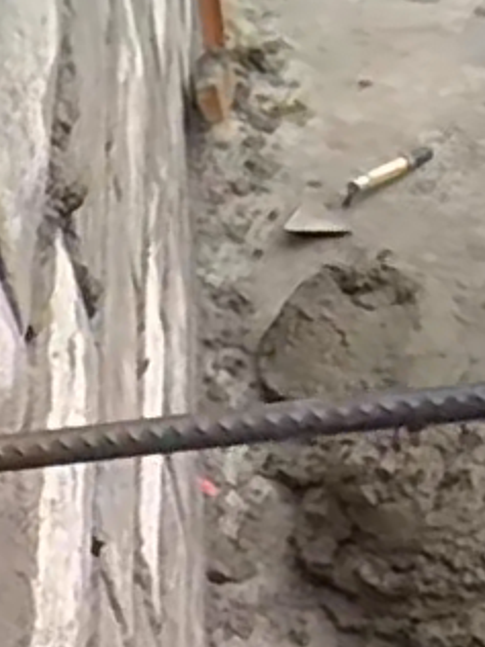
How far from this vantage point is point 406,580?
1772mm

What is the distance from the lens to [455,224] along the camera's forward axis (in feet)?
7.83

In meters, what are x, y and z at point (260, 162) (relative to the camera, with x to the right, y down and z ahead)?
(0.038, -0.336, 2.543)

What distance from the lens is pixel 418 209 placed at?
240.3 cm

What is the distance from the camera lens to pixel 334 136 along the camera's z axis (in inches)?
102.59

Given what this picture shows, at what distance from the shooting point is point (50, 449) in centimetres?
35.5

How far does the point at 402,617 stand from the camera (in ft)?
5.88

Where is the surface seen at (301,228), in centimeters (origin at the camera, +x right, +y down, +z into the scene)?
(11.5, -18.6, 237.1)

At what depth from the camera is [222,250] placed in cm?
239.8

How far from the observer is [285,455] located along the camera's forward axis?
6.634 ft

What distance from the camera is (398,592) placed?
178.3cm
